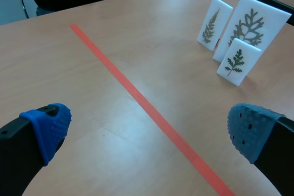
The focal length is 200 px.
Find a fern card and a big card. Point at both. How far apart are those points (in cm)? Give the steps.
Fern card: at (212, 24), depth ≈ 48.2 cm
Big card: at (249, 27), depth ≈ 39.9 cm
Difference in the image plane ≈ 5.6 cm
Depth difference = 48.2 - 39.9 = 8.3 cm
Total distance = √(difference in the image plane² + depth difference²) = √(5.6² + 8.3²) = 10.0 cm
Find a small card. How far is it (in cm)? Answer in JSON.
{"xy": [234, 62], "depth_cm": 41.2}
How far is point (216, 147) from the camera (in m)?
0.337
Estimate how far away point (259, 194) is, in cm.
29.2
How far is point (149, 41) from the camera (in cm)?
52.1
